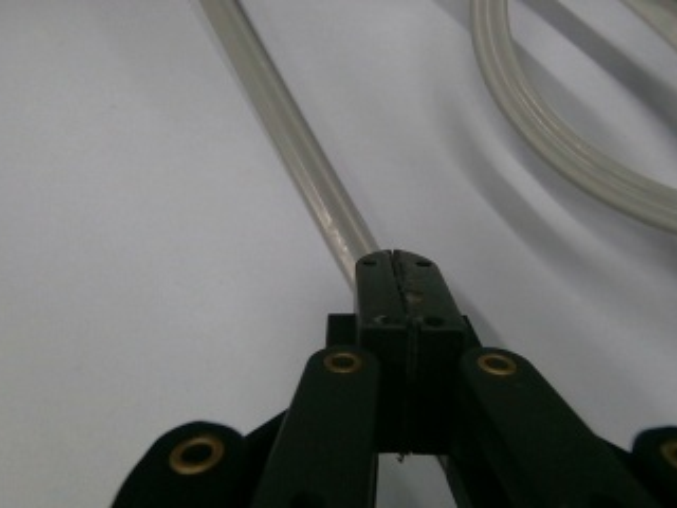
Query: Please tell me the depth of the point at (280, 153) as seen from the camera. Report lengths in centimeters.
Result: approximately 14.0 cm
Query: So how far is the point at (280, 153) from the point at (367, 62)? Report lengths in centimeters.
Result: approximately 4.4 cm
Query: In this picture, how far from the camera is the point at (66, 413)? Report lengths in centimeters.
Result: approximately 11.5 cm
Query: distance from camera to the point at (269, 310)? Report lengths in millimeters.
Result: approximately 102 mm
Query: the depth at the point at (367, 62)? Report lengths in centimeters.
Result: approximately 15.2 cm
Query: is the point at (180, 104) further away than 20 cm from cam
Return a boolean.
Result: false
